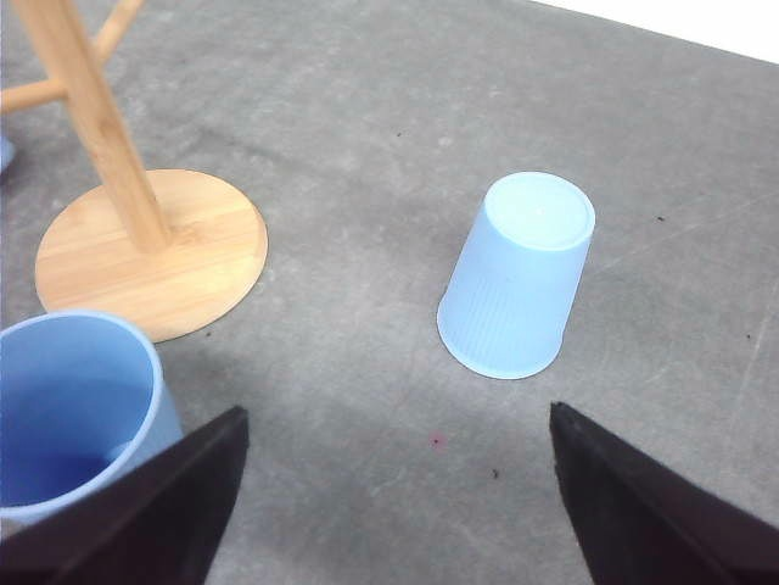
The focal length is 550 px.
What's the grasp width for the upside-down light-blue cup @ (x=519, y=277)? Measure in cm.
The breadth of the upside-down light-blue cup @ (x=519, y=277) is about 7 centimetres.
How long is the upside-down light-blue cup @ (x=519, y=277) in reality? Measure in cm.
Physically, the upside-down light-blue cup @ (x=519, y=277) is about 13 centimetres in length.
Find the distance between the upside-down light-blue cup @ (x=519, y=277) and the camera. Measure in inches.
The upside-down light-blue cup @ (x=519, y=277) appears at a camera distance of 11 inches.
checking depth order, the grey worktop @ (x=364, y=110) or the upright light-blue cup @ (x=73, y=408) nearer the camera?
Of the grey worktop @ (x=364, y=110) and the upright light-blue cup @ (x=73, y=408), nearest the camera position is the upright light-blue cup.
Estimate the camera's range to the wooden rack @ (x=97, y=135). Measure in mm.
The wooden rack @ (x=97, y=135) lies at roughly 287 millimetres from the camera.
